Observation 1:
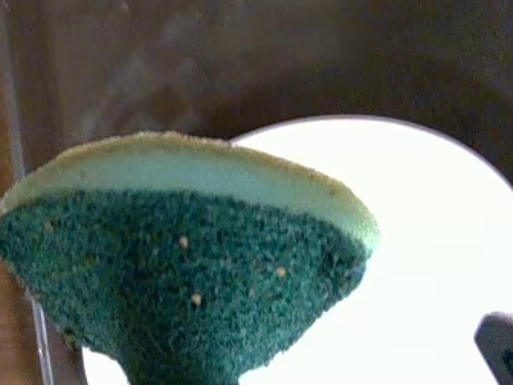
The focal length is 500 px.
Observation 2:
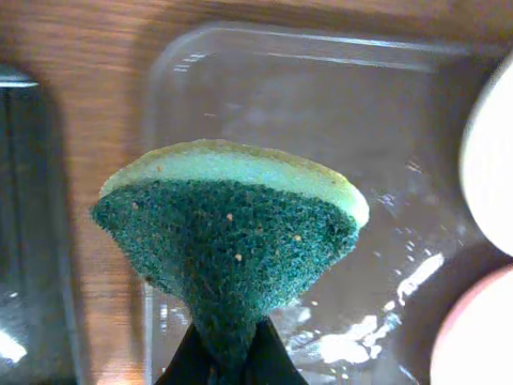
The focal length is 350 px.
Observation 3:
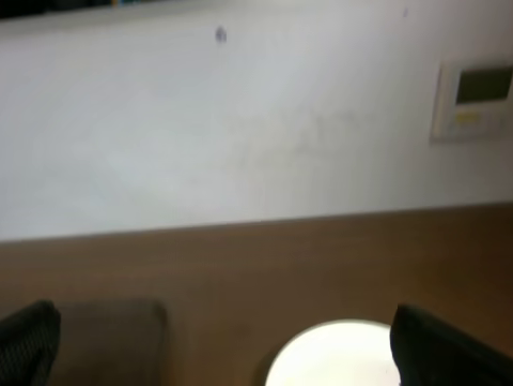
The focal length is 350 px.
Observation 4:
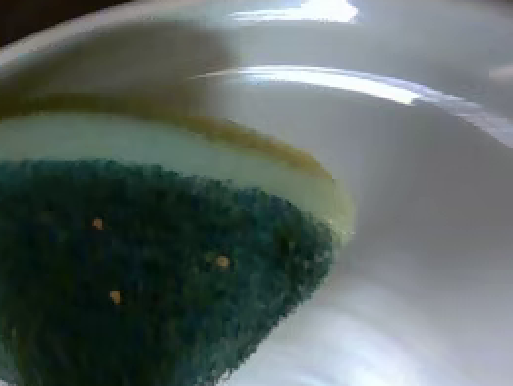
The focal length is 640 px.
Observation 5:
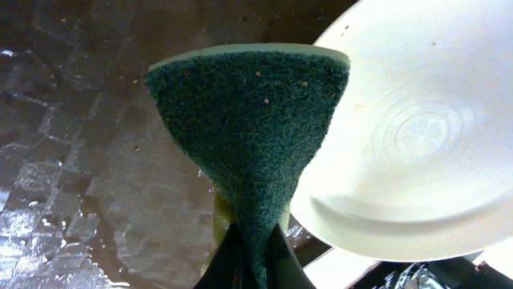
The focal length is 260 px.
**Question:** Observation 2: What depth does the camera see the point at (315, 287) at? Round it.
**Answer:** 28 centimetres.

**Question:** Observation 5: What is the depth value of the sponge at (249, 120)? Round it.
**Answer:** 7 centimetres.

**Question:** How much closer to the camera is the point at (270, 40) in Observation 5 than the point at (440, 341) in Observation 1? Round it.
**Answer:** 11 centimetres.

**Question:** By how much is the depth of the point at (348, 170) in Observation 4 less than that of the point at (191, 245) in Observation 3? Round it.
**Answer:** 50 centimetres.

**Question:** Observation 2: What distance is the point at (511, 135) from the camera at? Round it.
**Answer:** 27 centimetres.

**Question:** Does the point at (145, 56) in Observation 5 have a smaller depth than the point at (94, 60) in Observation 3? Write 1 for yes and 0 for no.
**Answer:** 1

